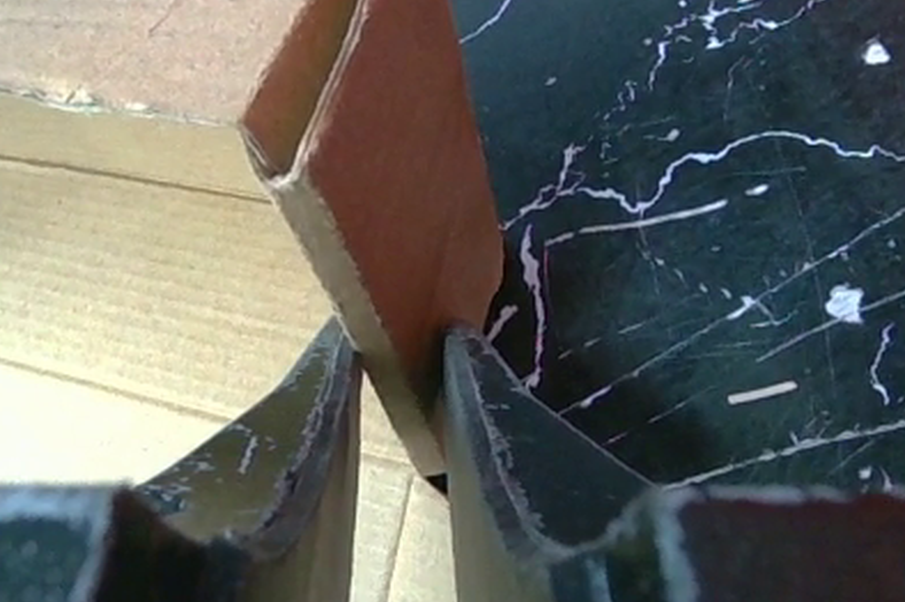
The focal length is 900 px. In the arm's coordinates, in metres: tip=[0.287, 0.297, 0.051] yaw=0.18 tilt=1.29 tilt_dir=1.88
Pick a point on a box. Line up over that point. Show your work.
Box: pixel (72, 136)
Spot straight below the gripper: (484, 389)
Offset right in the picture ~ -0.082 m
Offset up in the picture ~ 0.058 m
Picture right, in the arm's axes = (cos(yaw), sin(yaw)) = (cos(0.18), sin(0.18)) = (0.984, 0.179)
Picture up, in the arm's axes = (-sin(yaw), cos(yaw)) = (-0.179, 0.984)
Move = offset right * picture right + offset up * picture up = -0.082 * (0.984, 0.179) + 0.058 * (-0.179, 0.984) = (-0.091, 0.042) m
New position = tip + move = (0.287, 0.297) + (-0.091, 0.042) = (0.196, 0.339) m
Length of the move = sqrt((-0.091)**2 + 0.042**2) = 0.100 m
Lined up already (within 0.02 m)? 0.100 >= 0.02, so no
